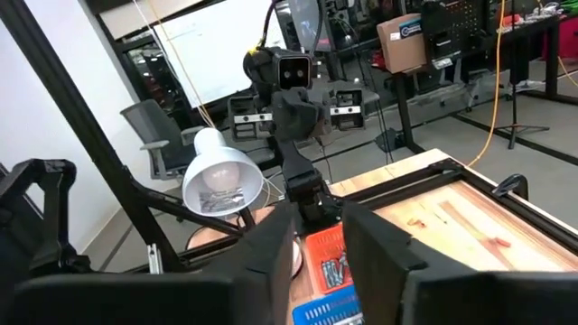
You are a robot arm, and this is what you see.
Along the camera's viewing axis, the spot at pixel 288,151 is 674 millimetres out.
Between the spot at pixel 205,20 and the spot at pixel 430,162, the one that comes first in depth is the spot at pixel 430,162.
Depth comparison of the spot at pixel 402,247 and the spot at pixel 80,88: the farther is the spot at pixel 80,88.
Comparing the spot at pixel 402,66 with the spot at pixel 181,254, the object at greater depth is the spot at pixel 402,66.
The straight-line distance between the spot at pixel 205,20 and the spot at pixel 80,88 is 1310 millimetres.
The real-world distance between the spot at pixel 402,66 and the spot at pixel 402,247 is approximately 2390 millimetres.
